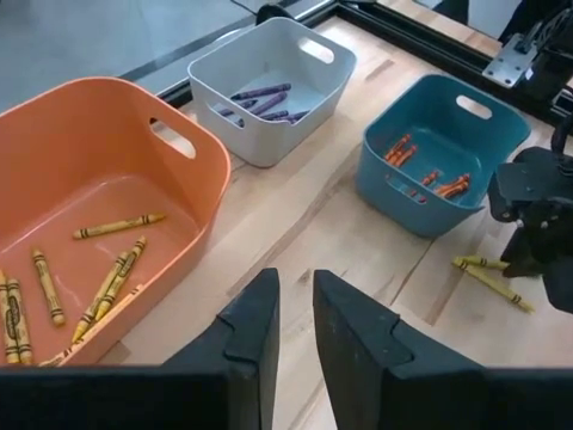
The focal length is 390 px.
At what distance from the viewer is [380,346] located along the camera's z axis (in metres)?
0.065

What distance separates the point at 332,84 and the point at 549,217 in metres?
0.324

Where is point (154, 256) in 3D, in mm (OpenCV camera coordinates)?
(-132, 41, 379)

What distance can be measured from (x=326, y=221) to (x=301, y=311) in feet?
0.374

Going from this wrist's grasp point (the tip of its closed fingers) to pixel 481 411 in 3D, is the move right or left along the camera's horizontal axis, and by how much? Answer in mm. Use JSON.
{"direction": "right", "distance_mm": 16}

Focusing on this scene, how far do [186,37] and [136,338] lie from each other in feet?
6.931

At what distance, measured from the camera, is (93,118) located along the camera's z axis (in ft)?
1.192

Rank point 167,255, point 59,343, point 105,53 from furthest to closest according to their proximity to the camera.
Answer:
point 105,53
point 167,255
point 59,343

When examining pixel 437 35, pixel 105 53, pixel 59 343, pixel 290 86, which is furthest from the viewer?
pixel 105 53

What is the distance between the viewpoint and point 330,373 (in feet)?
0.294

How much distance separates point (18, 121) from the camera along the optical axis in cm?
31.3

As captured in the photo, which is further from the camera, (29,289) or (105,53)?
(105,53)

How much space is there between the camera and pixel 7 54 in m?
1.795

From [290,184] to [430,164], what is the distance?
195 millimetres

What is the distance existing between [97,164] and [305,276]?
24.9 centimetres

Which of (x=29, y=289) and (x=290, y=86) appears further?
(x=290, y=86)

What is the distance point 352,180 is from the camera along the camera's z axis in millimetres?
490

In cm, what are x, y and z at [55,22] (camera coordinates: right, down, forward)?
(-125.0, -104.3, 200.4)

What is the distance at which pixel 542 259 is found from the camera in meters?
0.366

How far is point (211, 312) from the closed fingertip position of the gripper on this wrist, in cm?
27.1

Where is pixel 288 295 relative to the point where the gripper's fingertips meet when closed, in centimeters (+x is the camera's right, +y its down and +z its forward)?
(-0.2, 6.0, 27.4)

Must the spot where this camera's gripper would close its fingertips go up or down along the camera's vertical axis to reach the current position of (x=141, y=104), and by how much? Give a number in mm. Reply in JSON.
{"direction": "up", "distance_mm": 124}

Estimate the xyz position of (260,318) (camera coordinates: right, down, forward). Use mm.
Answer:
(-5, 20, 74)

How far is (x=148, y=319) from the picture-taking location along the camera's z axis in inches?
13.62

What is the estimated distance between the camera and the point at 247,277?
387 millimetres

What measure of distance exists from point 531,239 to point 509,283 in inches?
3.25

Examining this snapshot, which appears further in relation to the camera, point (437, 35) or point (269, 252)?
point (437, 35)
